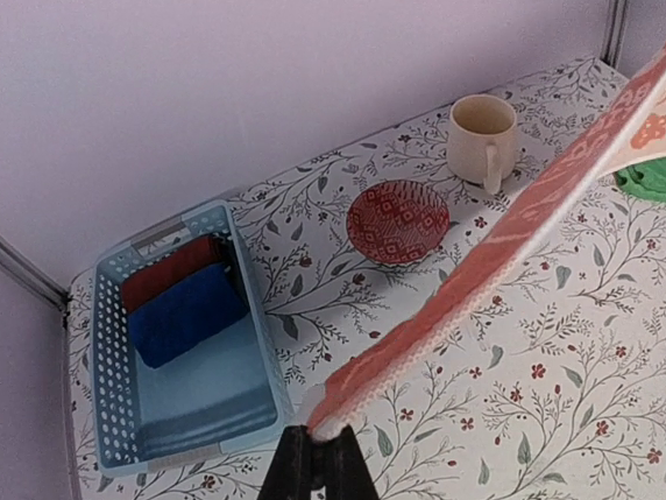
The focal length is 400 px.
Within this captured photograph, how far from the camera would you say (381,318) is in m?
0.440

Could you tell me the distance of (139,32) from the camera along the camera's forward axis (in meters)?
0.368

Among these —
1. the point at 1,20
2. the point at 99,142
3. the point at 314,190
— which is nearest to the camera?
the point at 1,20

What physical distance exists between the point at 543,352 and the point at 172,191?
1.747 feet

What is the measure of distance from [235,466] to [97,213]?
0.409m

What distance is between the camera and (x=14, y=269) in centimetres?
49.2

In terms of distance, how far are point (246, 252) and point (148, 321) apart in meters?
0.149

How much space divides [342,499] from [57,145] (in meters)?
0.538

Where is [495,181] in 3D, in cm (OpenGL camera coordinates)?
(20.8, 8.7, -47.4)

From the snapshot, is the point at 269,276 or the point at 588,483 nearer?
the point at 588,483

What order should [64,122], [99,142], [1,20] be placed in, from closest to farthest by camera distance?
[1,20], [64,122], [99,142]

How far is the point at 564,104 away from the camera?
57.4 centimetres

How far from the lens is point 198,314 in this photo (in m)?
0.429

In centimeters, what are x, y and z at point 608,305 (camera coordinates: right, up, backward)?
(31.8, -6.6, -38.1)

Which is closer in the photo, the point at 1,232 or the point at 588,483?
the point at 588,483

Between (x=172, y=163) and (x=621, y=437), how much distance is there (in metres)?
0.645

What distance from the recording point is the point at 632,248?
1.342 feet

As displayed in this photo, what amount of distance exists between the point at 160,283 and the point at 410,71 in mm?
464

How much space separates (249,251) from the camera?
0.533 m

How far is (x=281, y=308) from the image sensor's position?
0.474 m

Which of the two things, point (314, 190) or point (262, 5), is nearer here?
point (262, 5)

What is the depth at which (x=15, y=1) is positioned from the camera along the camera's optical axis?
0.271 meters

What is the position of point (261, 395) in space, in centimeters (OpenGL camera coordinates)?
(-7.8, -16.0, -41.2)
